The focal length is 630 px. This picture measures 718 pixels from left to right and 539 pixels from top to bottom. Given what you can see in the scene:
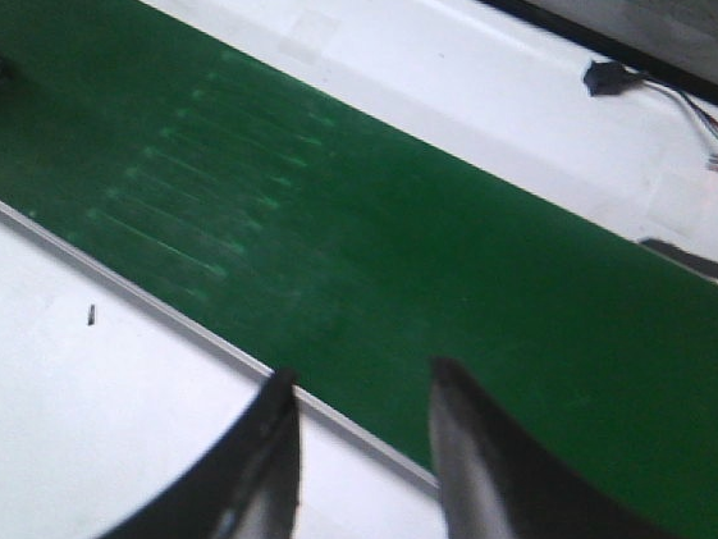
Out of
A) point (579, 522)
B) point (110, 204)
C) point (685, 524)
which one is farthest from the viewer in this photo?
point (110, 204)

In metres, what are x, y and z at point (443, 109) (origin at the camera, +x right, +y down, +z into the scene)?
(0.058, -0.110, 0.431)

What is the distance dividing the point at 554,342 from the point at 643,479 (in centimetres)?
6.6

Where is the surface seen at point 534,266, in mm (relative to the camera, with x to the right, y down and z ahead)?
(86, -1, 309)

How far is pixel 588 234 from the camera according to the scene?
0.32 m

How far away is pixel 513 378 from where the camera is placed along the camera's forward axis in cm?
28.8

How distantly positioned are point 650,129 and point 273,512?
0.41m

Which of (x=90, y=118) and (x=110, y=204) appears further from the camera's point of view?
(x=90, y=118)

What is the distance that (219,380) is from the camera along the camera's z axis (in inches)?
14.19

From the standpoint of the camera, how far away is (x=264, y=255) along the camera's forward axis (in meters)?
0.31

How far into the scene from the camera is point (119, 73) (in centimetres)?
36.3

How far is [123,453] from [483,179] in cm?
24.1

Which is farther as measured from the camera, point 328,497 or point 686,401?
point 328,497

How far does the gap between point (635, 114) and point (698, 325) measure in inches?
7.36

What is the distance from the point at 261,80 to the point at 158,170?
79mm

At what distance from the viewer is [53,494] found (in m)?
0.34

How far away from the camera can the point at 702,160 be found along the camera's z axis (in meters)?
0.41

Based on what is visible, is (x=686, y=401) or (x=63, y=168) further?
(x=63, y=168)

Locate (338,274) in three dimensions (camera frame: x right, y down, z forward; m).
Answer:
(-0.010, 0.002, 0.308)

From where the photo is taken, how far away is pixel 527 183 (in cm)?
40.7

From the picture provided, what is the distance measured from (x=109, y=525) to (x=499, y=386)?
212 mm

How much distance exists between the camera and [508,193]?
1.061ft

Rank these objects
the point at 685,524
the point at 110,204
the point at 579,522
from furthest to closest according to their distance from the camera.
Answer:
the point at 110,204 → the point at 685,524 → the point at 579,522
